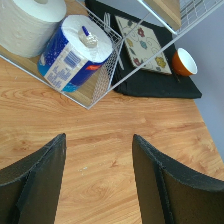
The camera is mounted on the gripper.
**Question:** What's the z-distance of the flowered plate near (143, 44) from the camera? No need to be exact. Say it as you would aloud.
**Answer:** seventy-two centimetres

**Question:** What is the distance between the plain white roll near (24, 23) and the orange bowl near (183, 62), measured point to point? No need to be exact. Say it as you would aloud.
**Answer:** sixty-three centimetres

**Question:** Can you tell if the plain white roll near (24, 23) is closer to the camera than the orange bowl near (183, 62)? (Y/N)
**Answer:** Y

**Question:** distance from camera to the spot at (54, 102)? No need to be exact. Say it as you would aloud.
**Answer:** forty-one centimetres

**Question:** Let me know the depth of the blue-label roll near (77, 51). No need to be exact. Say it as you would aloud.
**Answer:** thirty-three centimetres

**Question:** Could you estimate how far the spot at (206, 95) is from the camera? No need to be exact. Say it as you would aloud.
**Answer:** eighty-five centimetres

